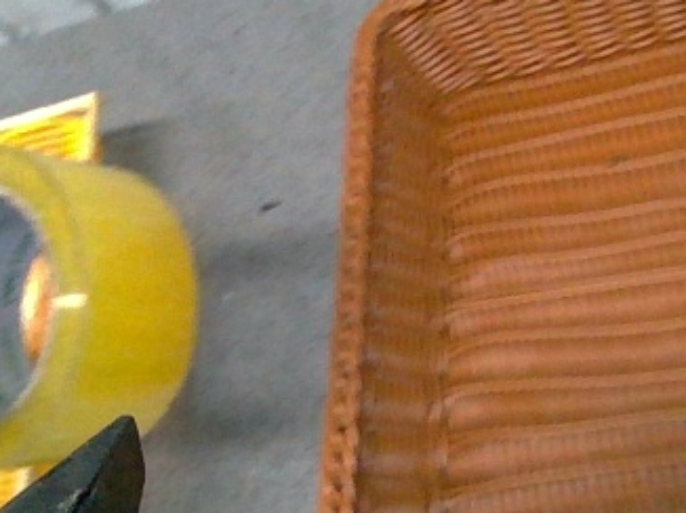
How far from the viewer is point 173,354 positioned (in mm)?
292

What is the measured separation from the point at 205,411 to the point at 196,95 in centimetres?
23.4

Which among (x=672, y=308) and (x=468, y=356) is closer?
(x=672, y=308)

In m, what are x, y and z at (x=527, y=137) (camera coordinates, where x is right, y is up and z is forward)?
(0.099, 0.064, 0.443)

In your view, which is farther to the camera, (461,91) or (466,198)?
(461,91)

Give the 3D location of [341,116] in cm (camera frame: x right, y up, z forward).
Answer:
(0.0, 8.7, 52.2)

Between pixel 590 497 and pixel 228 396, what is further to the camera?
pixel 228 396

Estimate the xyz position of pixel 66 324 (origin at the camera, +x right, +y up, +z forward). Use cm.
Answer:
(-8.4, -2.1, 26.3)

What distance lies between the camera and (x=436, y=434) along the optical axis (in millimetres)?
382

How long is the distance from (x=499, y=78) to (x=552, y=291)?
13.8cm

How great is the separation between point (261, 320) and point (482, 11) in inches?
8.21

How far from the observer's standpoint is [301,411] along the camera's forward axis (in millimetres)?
436

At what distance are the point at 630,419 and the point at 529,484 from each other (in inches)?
2.04

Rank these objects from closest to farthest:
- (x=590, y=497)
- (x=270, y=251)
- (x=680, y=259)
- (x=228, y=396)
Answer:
1. (x=590, y=497)
2. (x=680, y=259)
3. (x=228, y=396)
4. (x=270, y=251)

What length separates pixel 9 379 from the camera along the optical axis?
307 millimetres

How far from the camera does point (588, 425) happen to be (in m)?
0.359

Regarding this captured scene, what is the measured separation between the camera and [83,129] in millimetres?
534

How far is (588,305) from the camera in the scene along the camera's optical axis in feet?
1.265

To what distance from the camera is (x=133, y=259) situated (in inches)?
11.04

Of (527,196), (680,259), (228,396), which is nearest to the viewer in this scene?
(680,259)

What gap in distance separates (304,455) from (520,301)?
0.437ft

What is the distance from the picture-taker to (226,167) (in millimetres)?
543

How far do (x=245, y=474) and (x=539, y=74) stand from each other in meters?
0.268
